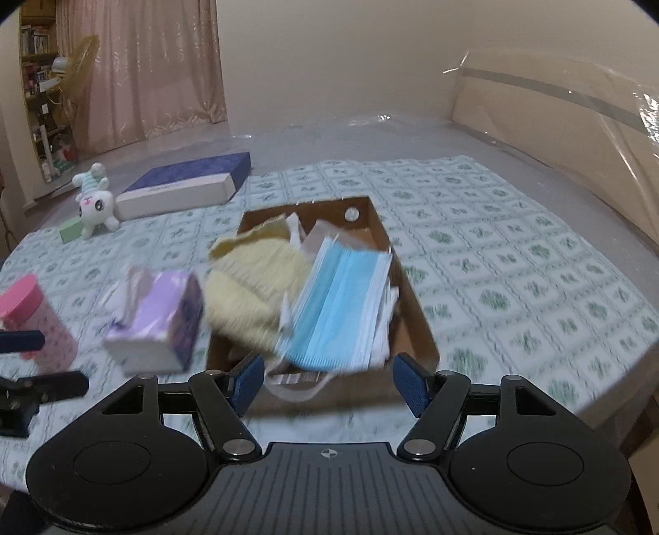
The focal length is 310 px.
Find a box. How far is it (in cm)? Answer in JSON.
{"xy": [371, 387], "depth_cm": 27.6}
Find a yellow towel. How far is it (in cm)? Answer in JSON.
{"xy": [257, 266], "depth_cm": 33.8}
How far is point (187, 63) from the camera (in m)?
1.609
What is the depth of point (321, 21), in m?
1.087
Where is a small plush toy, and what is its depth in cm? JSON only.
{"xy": [94, 199], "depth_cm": 60.4}
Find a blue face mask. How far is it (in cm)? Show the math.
Pixel: (335, 312)
Endpoints: (298, 299), (377, 318)
Apparent size = sqrt((377 - 298)^2 + (318 - 299)^2) = 81 px
Actual size: about 8.5 cm
Distance = focal length * actual size / apparent size = 310 * 8.5 / 81 = 32.5 cm
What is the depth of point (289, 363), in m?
0.298
